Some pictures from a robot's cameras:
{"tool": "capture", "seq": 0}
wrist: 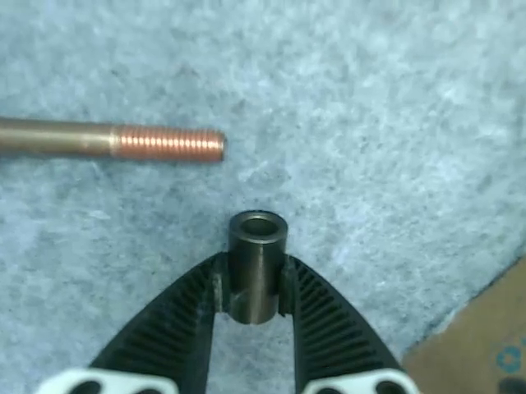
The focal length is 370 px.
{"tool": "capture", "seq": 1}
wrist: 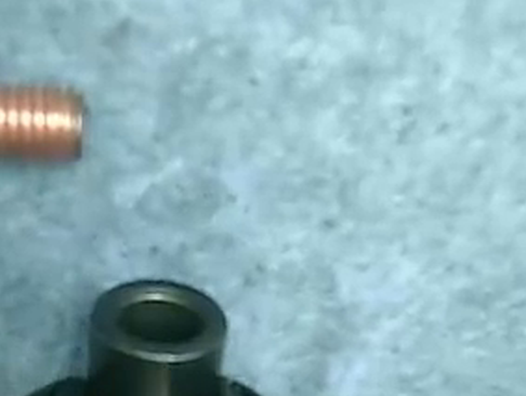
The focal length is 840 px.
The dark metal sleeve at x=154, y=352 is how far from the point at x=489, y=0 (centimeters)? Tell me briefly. I get 5.7cm.
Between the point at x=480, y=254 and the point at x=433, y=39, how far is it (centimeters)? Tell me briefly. ~3.1cm
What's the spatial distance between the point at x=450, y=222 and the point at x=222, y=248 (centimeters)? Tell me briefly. They're about 3.0cm apart.
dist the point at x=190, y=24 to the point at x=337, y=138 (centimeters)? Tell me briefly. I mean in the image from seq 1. Around 2.3cm.
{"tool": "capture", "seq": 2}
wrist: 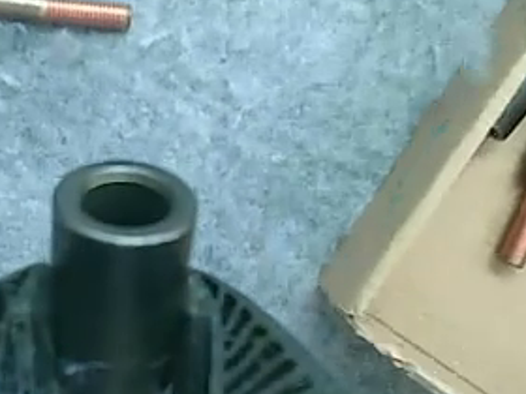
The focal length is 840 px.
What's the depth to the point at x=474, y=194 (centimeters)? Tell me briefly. It's about 30.0cm away.
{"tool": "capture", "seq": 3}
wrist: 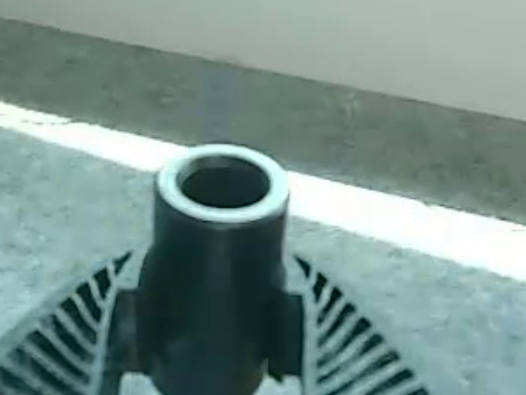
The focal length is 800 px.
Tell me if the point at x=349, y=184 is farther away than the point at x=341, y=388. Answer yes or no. Yes
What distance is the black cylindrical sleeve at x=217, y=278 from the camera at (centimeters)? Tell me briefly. That's 11.2cm.
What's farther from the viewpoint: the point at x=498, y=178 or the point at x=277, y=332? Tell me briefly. The point at x=498, y=178, by depth.
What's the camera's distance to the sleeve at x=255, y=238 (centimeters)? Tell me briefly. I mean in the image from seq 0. About 10.5cm from the camera.
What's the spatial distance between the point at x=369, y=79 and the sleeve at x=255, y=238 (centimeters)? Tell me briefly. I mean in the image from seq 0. About 5.3cm, straight-line.
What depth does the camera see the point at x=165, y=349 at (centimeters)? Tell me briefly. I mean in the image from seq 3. 12.0cm.
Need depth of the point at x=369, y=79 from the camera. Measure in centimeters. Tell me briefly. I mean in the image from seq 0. Looks like 9.8cm.
